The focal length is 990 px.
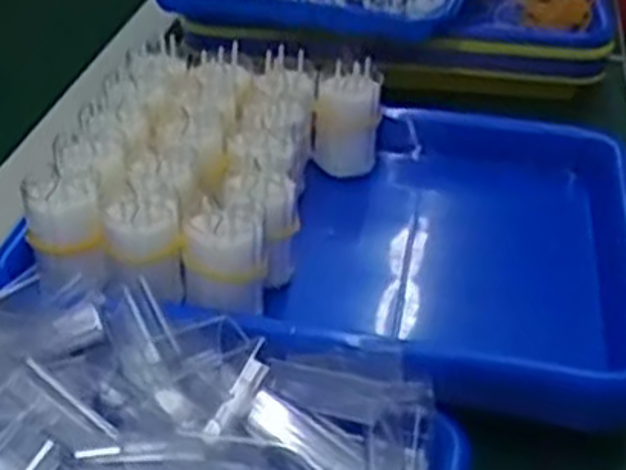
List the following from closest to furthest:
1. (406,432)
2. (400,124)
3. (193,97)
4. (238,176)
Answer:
(406,432), (238,176), (193,97), (400,124)

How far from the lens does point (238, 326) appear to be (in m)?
0.454

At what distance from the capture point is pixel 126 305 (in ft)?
1.523

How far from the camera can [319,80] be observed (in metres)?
0.641

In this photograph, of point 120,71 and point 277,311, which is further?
point 120,71

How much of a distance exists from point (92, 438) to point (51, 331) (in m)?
0.061

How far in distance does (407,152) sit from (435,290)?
0.402 feet

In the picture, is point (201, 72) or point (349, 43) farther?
point (349, 43)

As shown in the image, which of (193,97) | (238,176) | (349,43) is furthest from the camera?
(349,43)

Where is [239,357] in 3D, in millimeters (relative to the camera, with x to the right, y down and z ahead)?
(-34, 56, 453)

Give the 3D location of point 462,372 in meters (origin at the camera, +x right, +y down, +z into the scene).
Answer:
(0.069, 0.064, 0.463)

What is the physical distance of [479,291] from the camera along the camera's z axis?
23.34 inches

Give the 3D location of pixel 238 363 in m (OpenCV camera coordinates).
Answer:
(-0.035, 0.059, 0.455)

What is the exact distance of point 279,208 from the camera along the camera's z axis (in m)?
0.504

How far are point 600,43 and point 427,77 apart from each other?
132 millimetres

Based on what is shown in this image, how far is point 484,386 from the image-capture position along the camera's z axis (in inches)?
18.24

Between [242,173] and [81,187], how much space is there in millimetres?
84

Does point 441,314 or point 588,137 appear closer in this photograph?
point 441,314

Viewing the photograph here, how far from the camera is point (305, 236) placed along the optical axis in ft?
1.940

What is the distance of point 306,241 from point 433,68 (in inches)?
10.86

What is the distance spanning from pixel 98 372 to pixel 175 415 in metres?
0.042

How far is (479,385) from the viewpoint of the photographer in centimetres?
46.4

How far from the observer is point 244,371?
1.513ft
